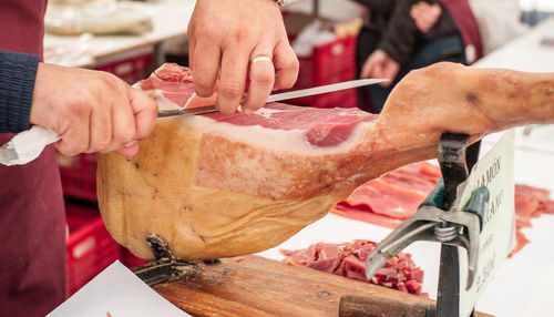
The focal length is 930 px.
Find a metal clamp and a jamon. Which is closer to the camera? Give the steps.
Metal clamp: at (435, 232), depth ~ 97.4 cm
Jamon: at (233, 176), depth ~ 109.5 cm
Compare the depths: 97.4 < 109.5
Closer to the camera: metal clamp
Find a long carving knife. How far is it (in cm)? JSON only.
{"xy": [281, 96], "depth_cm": 112.2}
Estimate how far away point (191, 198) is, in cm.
111.7
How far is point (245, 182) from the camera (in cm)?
109.1
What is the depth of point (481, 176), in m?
0.988
